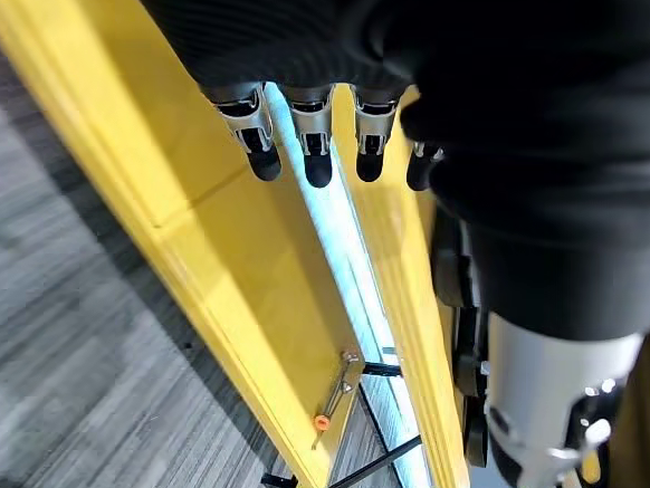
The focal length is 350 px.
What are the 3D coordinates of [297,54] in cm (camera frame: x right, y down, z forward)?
(-0.6, -4.0, 7.6)

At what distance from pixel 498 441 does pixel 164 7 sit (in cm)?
11.7

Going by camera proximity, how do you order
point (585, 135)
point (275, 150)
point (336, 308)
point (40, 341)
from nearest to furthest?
point (585, 135), point (275, 150), point (40, 341), point (336, 308)

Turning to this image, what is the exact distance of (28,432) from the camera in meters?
0.49

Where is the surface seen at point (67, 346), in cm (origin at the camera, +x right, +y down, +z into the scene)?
(-39.0, 15.7, 54.2)

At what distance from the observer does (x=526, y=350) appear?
6.4 centimetres

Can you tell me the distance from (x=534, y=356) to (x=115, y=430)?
0.72 meters

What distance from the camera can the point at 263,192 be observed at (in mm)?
668

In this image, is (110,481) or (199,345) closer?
(110,481)

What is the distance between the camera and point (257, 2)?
0.216 ft

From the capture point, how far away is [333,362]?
901mm

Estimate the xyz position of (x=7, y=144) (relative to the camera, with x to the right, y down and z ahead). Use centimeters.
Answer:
(-42.9, -13.4, 49.2)

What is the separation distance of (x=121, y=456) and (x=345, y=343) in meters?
0.56

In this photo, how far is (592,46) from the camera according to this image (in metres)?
0.04

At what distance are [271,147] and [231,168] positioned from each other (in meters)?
0.46

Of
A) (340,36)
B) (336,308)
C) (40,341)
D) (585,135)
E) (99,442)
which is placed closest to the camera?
(585,135)

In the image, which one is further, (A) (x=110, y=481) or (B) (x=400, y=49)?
(A) (x=110, y=481)

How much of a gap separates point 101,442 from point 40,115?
0.52 m

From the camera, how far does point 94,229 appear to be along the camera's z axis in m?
0.58

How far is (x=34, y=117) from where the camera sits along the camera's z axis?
1.709ft

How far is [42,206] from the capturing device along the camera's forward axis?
525mm

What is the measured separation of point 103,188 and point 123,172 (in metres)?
0.03
